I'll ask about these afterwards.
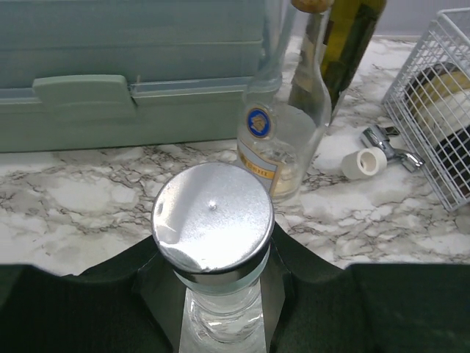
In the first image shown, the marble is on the left.
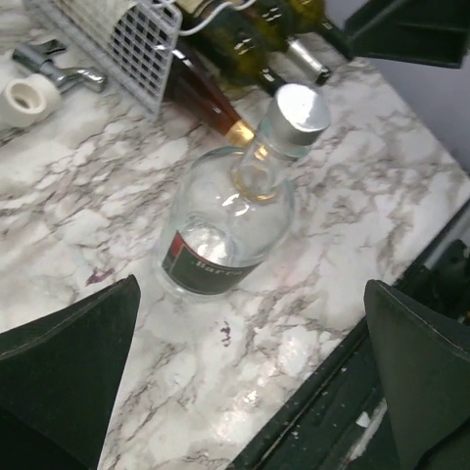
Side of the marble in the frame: left.
